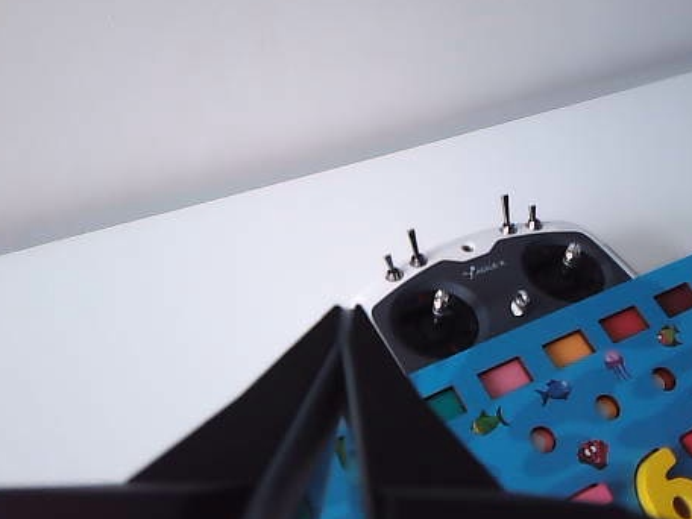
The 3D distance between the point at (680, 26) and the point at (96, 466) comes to 65.5 cm.
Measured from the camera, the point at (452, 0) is 54.3 cm away.
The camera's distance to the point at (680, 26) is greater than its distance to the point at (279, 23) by 19.1 cm.
